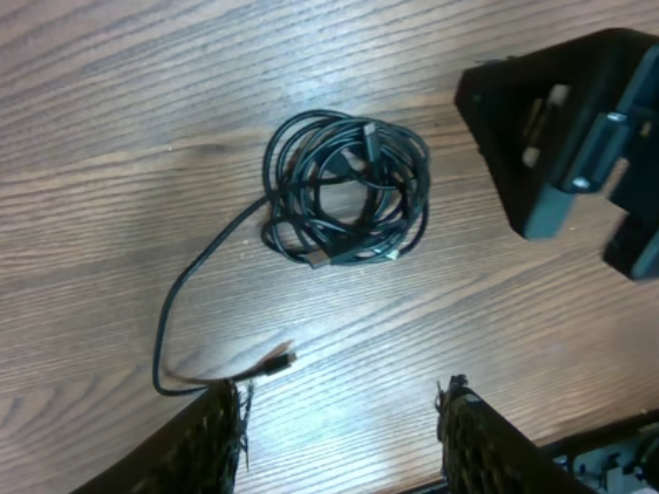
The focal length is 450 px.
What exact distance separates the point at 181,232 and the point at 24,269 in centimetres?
11.5

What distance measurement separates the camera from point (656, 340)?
0.440m

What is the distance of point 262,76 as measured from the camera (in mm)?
324

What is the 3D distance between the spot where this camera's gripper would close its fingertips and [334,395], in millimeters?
320

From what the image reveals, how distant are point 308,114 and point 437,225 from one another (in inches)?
5.49

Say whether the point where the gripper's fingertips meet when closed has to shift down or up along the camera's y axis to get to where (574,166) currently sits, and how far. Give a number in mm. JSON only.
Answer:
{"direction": "up", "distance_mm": 58}

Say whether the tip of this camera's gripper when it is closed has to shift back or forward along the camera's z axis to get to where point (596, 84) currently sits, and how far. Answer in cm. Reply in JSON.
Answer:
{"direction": "forward", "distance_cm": 2.6}

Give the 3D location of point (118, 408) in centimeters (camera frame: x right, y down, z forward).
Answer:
(-17.3, 13.3, 37.2)

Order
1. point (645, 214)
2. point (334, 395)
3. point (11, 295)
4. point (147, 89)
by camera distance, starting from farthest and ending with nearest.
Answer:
1. point (334, 395)
2. point (11, 295)
3. point (147, 89)
4. point (645, 214)

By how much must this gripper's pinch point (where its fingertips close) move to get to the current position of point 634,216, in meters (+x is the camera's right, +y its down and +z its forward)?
(0.091, -0.043, 0.037)

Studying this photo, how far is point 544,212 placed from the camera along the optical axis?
0.470ft

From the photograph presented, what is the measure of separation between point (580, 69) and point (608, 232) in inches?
13.02

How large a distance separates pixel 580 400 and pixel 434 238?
0.245 m

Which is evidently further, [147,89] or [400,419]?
[400,419]

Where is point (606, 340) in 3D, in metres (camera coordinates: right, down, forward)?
(0.276, 0.094, 0.430)

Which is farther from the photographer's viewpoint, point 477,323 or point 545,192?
point 477,323

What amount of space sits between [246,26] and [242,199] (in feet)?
0.402

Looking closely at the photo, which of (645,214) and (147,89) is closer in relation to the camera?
(645,214)

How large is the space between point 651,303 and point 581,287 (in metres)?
0.086

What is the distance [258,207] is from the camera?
34.8 centimetres

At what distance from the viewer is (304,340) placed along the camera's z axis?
15.04 inches

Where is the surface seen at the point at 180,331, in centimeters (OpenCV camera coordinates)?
(-11.9, 6.8, 36.4)

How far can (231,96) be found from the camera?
1.065ft

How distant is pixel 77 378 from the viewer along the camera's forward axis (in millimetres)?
361

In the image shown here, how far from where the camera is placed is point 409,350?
0.399 meters

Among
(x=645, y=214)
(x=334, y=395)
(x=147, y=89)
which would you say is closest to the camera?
(x=645, y=214)

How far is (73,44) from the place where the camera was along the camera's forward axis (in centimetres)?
30.3
